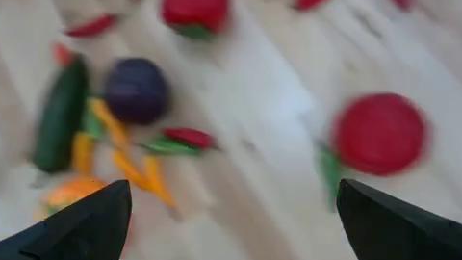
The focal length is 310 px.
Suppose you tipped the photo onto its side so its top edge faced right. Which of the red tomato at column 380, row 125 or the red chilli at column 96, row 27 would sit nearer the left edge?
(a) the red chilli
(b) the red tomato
(b)

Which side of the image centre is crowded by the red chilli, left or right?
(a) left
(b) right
(a)

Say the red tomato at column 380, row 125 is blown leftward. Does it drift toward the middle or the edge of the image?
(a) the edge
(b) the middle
(b)

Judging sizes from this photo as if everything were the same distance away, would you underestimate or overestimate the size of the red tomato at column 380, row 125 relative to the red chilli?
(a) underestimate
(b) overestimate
(b)

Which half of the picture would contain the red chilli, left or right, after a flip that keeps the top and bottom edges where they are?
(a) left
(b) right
(b)

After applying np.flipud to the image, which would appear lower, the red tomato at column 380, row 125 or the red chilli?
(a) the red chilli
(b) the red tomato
(a)

